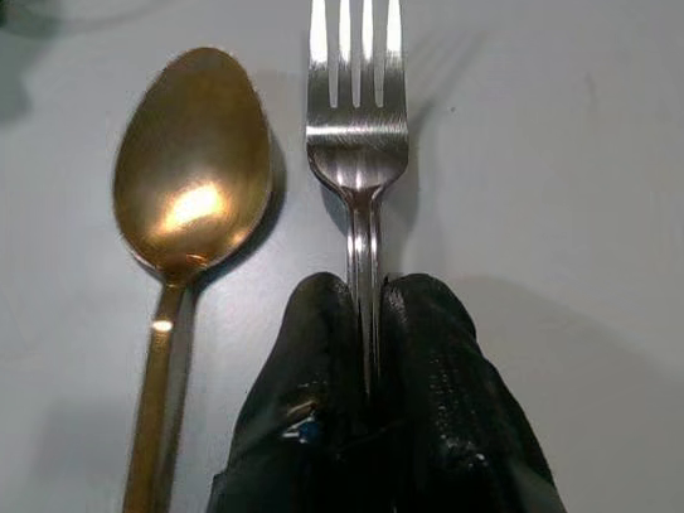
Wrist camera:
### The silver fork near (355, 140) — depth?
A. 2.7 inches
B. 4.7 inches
B.

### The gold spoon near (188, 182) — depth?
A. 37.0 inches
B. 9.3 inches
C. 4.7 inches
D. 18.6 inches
C.

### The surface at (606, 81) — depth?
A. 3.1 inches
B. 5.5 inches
B.

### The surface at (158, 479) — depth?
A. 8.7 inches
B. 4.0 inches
B.

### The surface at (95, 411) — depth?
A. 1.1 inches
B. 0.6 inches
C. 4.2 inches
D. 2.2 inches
C.

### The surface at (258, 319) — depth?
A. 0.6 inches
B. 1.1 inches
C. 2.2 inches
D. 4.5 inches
D.

